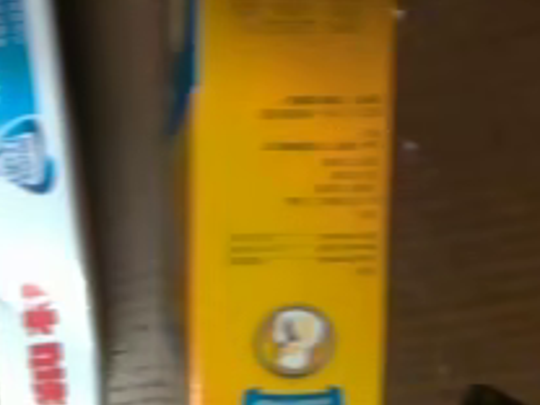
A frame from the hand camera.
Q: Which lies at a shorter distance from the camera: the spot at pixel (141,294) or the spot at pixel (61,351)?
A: The spot at pixel (61,351).
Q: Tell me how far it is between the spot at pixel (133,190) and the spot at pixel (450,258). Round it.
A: 9 cm.
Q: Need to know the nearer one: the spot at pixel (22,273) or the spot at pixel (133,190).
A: The spot at pixel (22,273).
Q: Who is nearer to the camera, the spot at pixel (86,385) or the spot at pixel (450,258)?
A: The spot at pixel (86,385).
